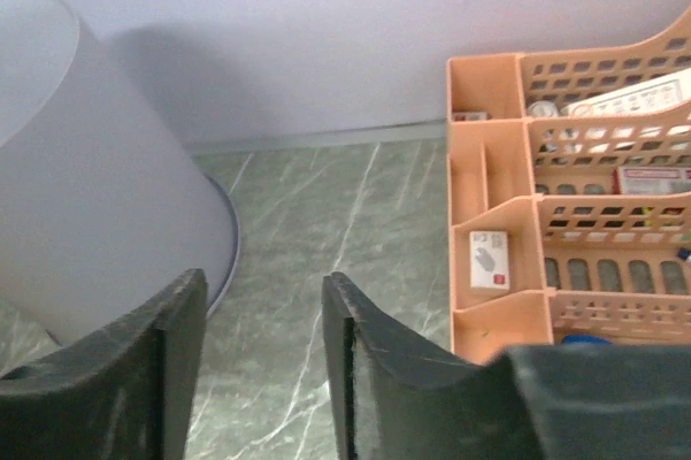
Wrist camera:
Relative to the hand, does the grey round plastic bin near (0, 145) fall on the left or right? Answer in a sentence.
Compared with the jaws, the grey round plastic bin is off to the left.

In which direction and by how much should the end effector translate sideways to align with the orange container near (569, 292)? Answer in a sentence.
The left/right displacement of the orange container near (569, 292) relative to the tool tip is 8.1 inches right.

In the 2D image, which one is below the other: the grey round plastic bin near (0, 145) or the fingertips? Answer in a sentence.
In the 2D image, the fingertips are below the grey round plastic bin near (0, 145).

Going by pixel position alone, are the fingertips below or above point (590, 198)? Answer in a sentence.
The fingertips appear below point (590, 198) in the image.

